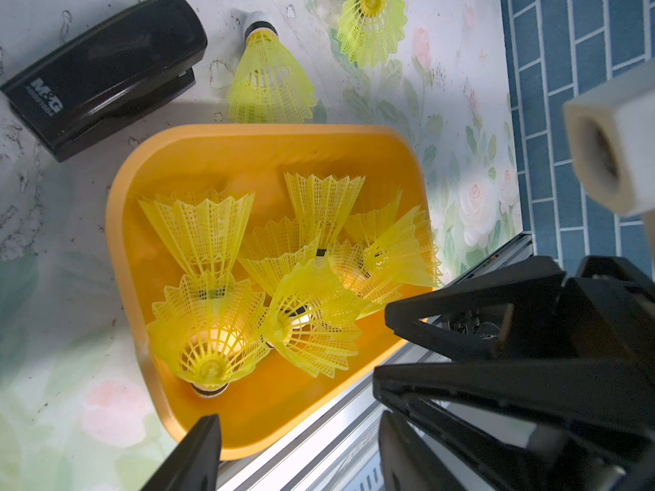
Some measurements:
Prompt: If the robot turned its wrist camera as little as possible so that the black stapler at [107, 70] ended up dead centre, would it turn left or right?
A: right B: left
Response: B: left

Prompt: If a tool sweeps the black stapler at [107, 70] rightward in the camera image, does the black stapler at [107, 70] get closer to the shuttlecocks at [208, 352]?
A: no B: yes
Response: B: yes

Prompt: Which side of the image, left or right, is farther from the shuttlecocks at [208, 352]?
A: right B: left
Response: A: right

